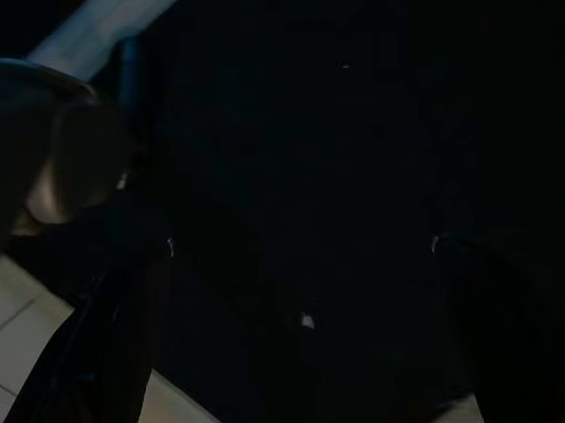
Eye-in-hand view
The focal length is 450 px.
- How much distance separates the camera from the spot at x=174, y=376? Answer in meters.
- 0.789 m.
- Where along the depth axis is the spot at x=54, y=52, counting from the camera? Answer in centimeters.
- 58.5 cm.
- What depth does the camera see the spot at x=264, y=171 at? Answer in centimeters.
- 64.1 cm.
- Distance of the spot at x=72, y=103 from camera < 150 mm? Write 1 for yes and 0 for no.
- 0
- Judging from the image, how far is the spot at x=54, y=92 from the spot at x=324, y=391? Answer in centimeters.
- 74.8 cm.
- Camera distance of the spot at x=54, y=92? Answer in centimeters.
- 24.6 cm.
